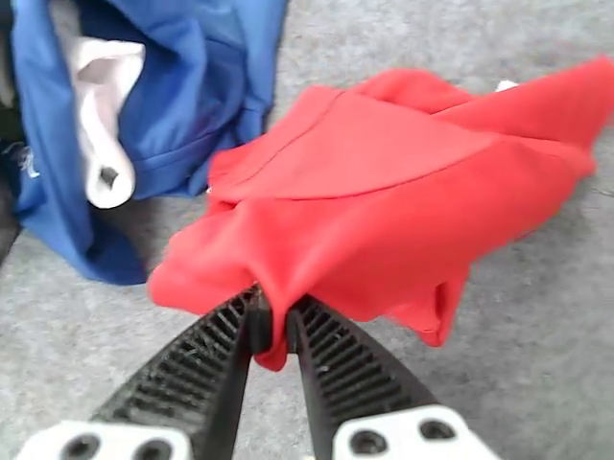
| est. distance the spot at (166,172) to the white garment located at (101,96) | 51 millimeters |
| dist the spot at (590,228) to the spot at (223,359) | 231 millimeters |
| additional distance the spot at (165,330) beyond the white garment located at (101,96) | 51 millimeters |
